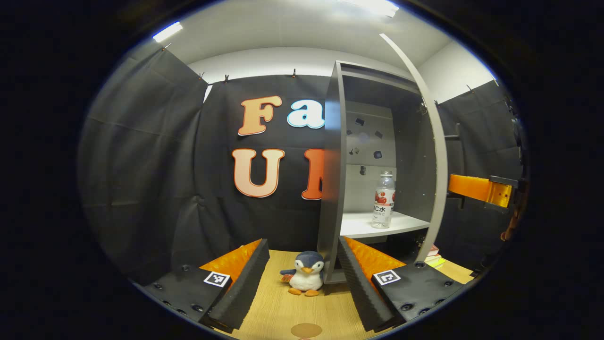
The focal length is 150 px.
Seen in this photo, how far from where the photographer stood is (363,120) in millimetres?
671

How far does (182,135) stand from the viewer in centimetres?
66.6

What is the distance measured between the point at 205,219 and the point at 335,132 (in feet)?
2.971

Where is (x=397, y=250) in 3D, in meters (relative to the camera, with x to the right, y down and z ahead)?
(0.428, 0.393, 0.480)

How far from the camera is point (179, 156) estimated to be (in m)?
0.651

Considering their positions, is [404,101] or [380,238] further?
[380,238]

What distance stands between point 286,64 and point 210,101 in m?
0.657

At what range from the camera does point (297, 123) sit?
838 mm

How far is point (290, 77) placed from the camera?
88.5cm

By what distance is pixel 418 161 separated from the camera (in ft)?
1.549

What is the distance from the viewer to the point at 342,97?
0.372 m

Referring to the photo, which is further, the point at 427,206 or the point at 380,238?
the point at 380,238

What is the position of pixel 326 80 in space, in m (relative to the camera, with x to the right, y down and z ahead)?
(0.183, -0.744, 0.887)

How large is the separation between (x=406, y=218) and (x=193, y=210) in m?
1.088

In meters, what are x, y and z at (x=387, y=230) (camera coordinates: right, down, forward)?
(0.265, 0.203, 0.373)

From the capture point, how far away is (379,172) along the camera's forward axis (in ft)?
2.139

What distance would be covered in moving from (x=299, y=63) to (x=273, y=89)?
14.77 inches

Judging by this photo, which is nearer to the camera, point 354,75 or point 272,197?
point 354,75

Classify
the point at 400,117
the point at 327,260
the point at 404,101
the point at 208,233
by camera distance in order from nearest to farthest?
1. the point at 327,260
2. the point at 404,101
3. the point at 400,117
4. the point at 208,233

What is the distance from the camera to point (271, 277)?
506 millimetres

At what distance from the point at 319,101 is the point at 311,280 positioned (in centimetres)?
103.8

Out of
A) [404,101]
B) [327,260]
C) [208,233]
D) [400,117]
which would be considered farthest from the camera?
[208,233]

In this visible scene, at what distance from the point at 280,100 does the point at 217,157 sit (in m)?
0.566
